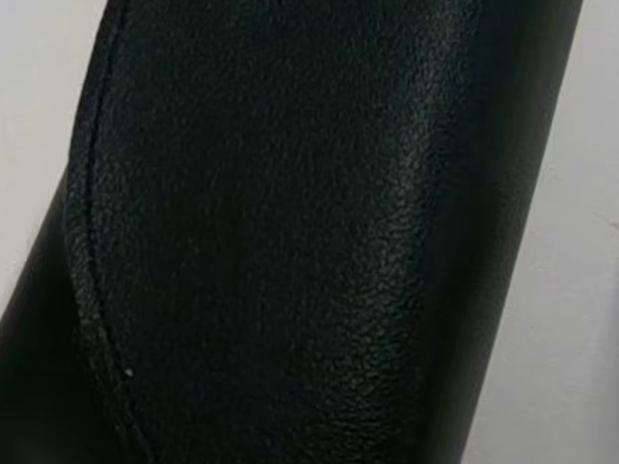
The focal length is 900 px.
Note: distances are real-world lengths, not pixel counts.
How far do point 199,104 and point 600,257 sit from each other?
0.07 meters

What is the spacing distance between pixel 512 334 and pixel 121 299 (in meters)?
0.07

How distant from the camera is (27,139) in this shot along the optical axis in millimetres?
161

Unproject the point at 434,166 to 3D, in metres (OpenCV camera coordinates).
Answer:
(0.016, -0.009, 0.119)

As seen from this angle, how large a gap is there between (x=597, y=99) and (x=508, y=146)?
44 mm

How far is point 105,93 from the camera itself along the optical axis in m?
0.12

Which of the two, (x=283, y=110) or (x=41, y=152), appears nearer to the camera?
(x=283, y=110)

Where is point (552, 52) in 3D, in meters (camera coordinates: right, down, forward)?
(0.036, -0.027, 0.137)

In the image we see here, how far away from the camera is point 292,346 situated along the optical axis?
4.41 inches

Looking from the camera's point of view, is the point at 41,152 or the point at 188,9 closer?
the point at 188,9

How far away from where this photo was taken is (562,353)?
15.0 centimetres

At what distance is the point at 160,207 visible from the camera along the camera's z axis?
118 millimetres

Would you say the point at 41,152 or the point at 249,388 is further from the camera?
the point at 41,152

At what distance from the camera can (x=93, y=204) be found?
0.12 meters

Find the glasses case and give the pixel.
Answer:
(305, 209)

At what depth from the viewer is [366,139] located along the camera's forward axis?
0.12m

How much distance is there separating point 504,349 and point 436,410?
38 millimetres

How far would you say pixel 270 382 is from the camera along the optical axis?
4.36 inches
